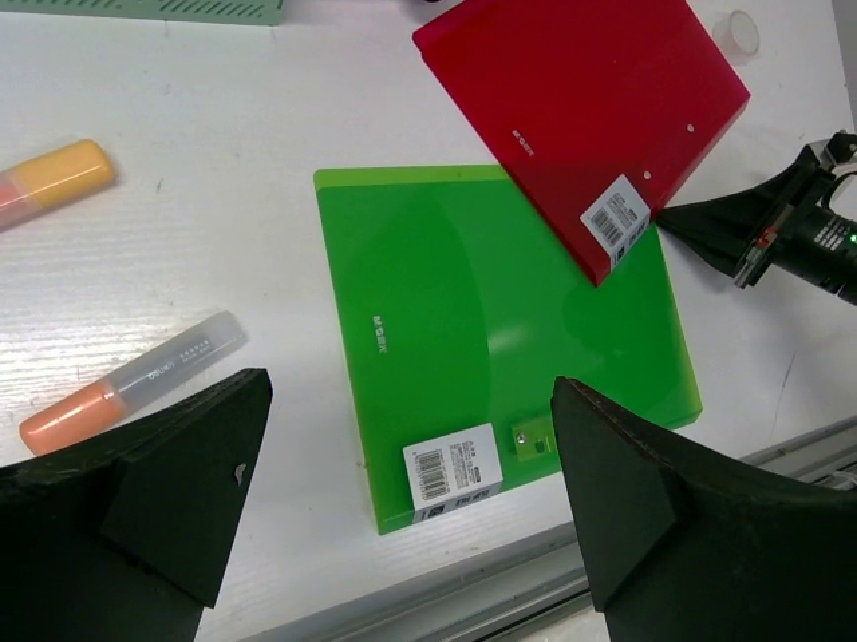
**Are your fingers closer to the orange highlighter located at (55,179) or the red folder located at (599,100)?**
orange highlighter

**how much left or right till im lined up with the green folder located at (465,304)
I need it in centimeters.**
3.1 to the right

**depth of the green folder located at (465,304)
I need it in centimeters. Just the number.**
38.7

